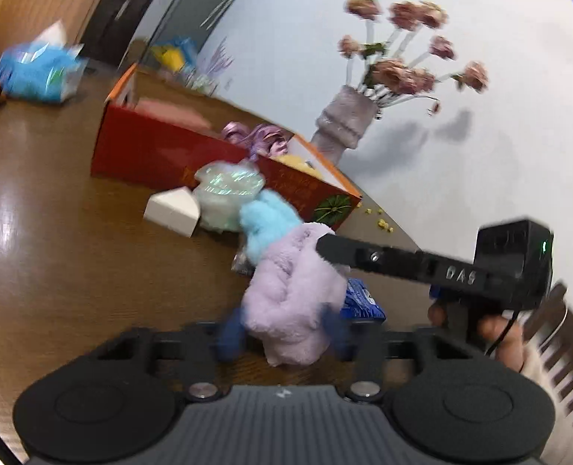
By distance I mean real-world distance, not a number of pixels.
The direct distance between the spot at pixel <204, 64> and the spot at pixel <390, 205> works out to 2300 mm.
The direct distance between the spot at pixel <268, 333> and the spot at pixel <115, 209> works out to 152 mm.
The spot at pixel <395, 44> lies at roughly 831 mm from the camera.
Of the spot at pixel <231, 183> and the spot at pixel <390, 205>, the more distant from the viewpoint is the spot at pixel <390, 205>.
